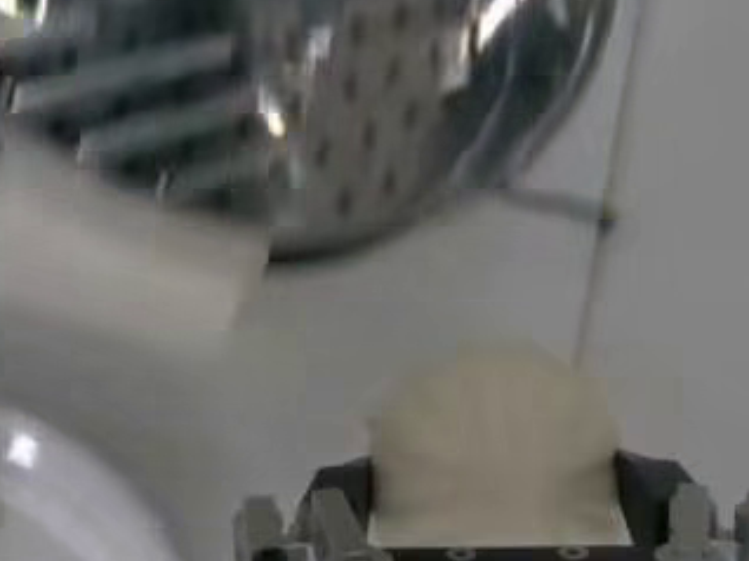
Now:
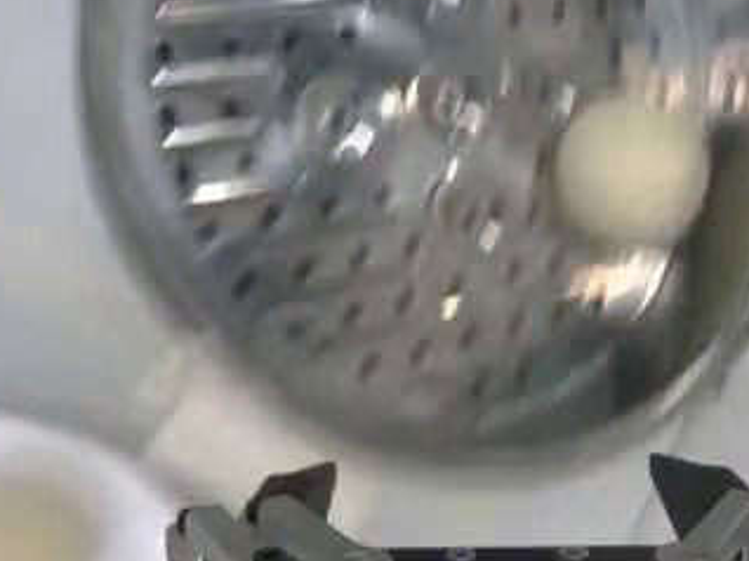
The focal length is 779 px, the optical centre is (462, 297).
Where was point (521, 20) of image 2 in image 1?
out of view
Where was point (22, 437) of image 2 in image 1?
out of view
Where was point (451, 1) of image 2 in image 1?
out of view
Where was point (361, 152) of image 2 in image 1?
out of view
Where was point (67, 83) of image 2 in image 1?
out of view
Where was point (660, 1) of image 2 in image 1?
out of view
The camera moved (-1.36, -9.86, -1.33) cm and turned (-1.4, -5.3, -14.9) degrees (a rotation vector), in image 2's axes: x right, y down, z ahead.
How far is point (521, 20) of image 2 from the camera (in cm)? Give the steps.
Same point in image 1: out of view, so can't triangulate
Depth ≈ 35.5 cm
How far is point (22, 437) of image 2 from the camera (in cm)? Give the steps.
Same point in image 1: out of view, so can't triangulate
Depth ≈ 38.2 cm
